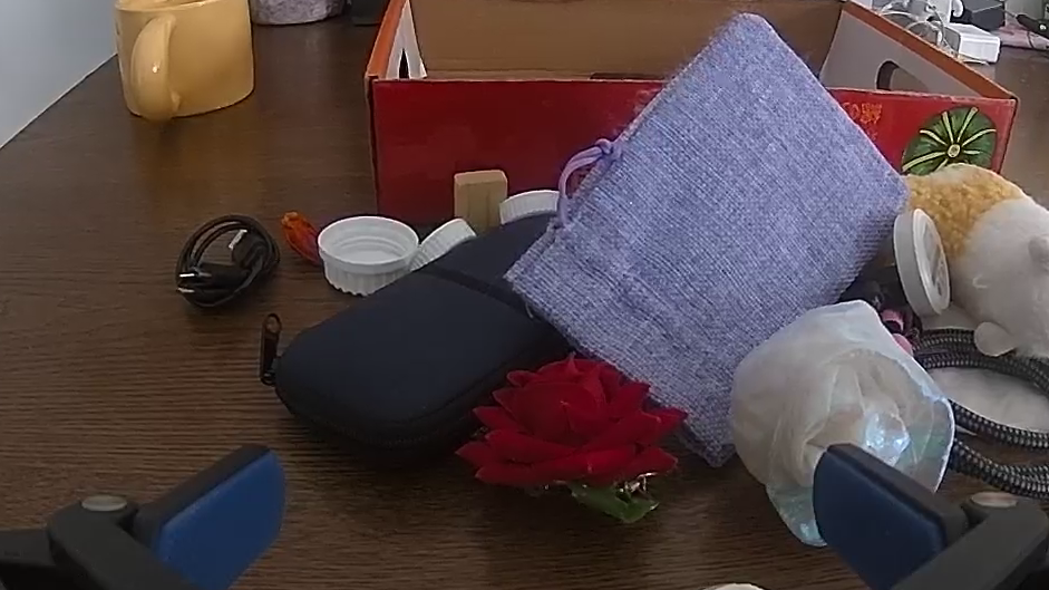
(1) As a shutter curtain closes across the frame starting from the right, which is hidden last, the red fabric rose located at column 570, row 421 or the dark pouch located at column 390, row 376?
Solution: the dark pouch
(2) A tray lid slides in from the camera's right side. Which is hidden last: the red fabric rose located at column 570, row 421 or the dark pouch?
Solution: the dark pouch
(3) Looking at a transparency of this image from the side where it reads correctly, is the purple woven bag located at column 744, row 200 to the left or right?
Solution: right
